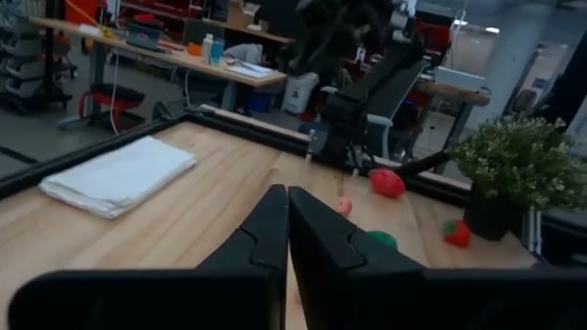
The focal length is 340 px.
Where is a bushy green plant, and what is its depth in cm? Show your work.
Pixel: (520, 167)
Opposite edges: (517, 119), (517, 203)
Apparent size = 203 − 119 = 84 px
Actual size ≈ 13.9 cm
Depth = focal length × actual size ÷ apparent size = 340 × 13.9 ÷ 84 = 56.3 cm
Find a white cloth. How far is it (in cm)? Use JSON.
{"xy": [104, 185], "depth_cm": 45.8}
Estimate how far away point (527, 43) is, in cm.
403.2
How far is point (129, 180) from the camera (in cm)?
48.6
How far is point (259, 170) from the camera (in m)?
0.663
